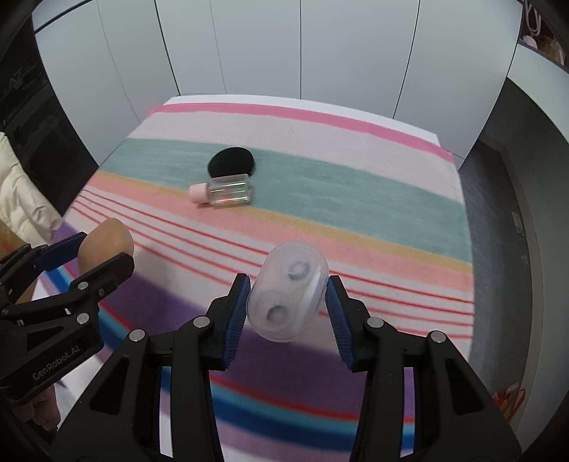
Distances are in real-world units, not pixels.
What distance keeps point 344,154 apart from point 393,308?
18.5 cm

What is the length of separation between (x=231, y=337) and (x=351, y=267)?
0.435ft

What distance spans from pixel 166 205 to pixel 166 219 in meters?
0.020

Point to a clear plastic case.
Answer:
(288, 292)

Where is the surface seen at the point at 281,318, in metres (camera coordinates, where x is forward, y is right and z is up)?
(0.108, -0.001, -0.046)

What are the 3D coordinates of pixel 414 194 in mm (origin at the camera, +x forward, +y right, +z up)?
(221, 150, 41)

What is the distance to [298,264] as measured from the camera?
0.417 ft

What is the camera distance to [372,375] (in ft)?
0.175

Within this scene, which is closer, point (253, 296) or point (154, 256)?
point (253, 296)

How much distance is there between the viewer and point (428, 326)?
0.495ft

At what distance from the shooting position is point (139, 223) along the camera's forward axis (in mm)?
215

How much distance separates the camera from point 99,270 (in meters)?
0.096

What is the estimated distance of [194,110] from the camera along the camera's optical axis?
1.088 feet

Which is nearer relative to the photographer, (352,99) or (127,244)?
(127,244)

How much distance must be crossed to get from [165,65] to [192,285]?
4.959 feet

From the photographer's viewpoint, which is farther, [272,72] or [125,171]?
[272,72]

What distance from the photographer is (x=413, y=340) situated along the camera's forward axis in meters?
0.067

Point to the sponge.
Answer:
[102, 242]

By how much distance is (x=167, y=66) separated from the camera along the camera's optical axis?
97.4 centimetres
